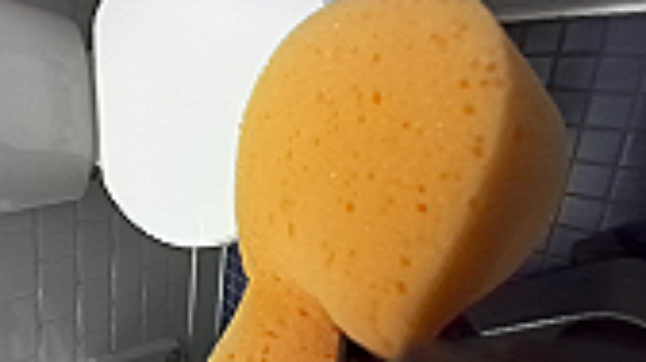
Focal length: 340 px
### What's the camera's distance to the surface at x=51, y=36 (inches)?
22in

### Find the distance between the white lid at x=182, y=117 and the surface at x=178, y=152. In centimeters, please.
4cm

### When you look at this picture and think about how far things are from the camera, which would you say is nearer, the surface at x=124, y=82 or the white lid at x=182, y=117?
the white lid at x=182, y=117

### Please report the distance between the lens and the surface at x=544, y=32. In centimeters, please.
52cm

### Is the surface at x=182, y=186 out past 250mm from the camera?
yes

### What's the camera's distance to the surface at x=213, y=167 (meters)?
0.35m

